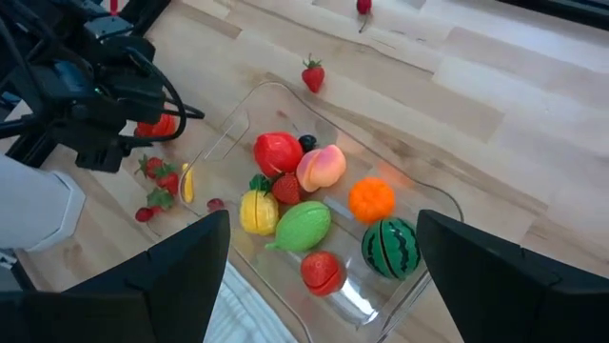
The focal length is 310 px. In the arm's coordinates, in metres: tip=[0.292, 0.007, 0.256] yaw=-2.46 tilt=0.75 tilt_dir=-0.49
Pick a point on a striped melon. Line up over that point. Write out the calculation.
Striped melon: at (390, 244)
Spot straight below the gripper: (388, 254)
Gap right in the picture ≈ 0.003 m
Gap up in the picture ≈ 0.010 m
Picture right, in the arm's axes = (cos(yaw), sin(yaw)) = (cos(-2.46), sin(-2.46)) = (-0.777, -0.630)
Picture up, in the arm's axes = (-sin(yaw), cos(yaw)) = (0.630, -0.777)
Move = gap right × picture right + gap up × picture up = 0.003 × (-0.777, -0.630) + 0.010 × (0.630, -0.777) = (0.004, -0.010) m
New position = tip + move = (0.292, 0.007) + (0.004, -0.010) = (0.296, -0.003) m
Length of the move = √(0.004² + (-0.010)²) = 0.011 m
Lined up to begin with (within 0.02 m)? 0.011 < 0.02, so yes
